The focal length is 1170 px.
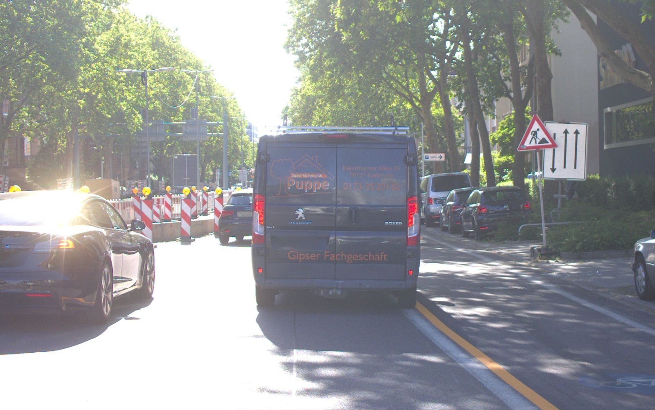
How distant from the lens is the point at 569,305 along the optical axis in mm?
15599

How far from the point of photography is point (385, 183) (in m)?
13.5

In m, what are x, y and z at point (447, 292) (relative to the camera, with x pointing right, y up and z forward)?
(1.81, -1.34, 17.26)

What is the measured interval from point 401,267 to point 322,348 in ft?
8.29

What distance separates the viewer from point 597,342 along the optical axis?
11.9 m

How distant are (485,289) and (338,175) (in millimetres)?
5138

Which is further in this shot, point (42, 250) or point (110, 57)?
point (110, 57)

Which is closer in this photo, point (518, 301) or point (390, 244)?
point (390, 244)

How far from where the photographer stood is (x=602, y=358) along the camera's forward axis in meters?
10.7

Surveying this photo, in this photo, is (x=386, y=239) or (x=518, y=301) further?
(x=518, y=301)

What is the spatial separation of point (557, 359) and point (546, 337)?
5.55 feet

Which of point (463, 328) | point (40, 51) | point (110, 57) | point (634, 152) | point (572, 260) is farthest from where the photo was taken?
point (110, 57)

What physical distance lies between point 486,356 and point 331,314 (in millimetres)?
3635

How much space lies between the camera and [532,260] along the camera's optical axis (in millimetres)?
24177

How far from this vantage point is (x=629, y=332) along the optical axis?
12873 mm

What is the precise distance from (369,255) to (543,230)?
56.4 feet

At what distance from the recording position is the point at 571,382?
31.2ft

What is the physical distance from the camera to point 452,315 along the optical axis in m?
14.2

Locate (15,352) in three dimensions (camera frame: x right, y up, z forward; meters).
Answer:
(-2.86, -1.39, 10.80)

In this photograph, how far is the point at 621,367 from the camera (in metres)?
10.2

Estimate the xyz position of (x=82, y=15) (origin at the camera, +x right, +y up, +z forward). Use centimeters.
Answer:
(-1277, 967, 6150)

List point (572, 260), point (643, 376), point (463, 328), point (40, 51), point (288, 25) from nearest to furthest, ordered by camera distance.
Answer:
point (643, 376)
point (463, 328)
point (572, 260)
point (40, 51)
point (288, 25)

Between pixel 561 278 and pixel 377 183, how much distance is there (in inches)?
288
